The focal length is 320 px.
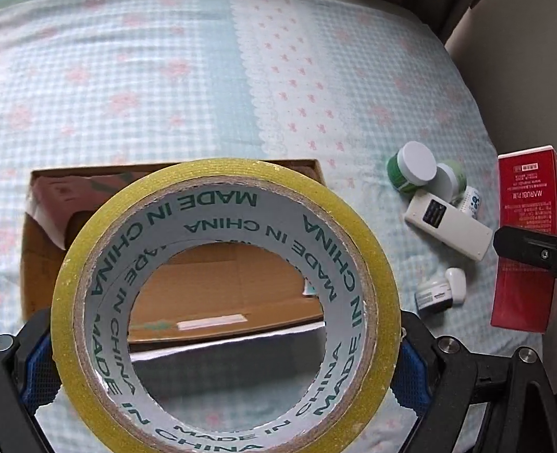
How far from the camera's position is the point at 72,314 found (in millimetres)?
70

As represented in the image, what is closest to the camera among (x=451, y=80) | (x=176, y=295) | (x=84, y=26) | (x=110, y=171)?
(x=110, y=171)

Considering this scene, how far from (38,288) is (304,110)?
0.465 meters

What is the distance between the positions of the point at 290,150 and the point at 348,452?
455mm

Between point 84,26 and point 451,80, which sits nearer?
point 84,26

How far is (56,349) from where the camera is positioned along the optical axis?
6.6 centimetres

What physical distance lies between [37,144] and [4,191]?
0.090m

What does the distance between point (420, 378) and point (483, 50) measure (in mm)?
1057

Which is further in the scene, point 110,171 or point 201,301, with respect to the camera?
point 201,301

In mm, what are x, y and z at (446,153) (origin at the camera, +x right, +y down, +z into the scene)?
(348, -136, 581)

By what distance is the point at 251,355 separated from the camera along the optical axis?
374 millimetres

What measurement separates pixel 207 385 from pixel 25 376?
33.0 centimetres

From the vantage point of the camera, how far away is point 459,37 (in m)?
0.808

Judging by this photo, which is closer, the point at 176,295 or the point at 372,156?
the point at 176,295

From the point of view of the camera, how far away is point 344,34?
62.3cm

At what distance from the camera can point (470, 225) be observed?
18.59 inches

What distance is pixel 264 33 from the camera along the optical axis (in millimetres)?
554

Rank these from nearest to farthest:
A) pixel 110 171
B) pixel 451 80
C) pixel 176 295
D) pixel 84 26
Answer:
pixel 110 171 < pixel 176 295 < pixel 84 26 < pixel 451 80

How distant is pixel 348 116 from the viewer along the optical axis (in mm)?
536

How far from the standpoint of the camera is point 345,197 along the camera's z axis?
0.479 metres

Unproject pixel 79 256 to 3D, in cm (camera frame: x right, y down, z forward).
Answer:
(-5.4, 0.9, 7.6)

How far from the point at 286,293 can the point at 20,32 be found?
70.3 cm

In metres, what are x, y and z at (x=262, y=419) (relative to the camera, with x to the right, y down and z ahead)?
(-0.011, 0.244, 0.351)
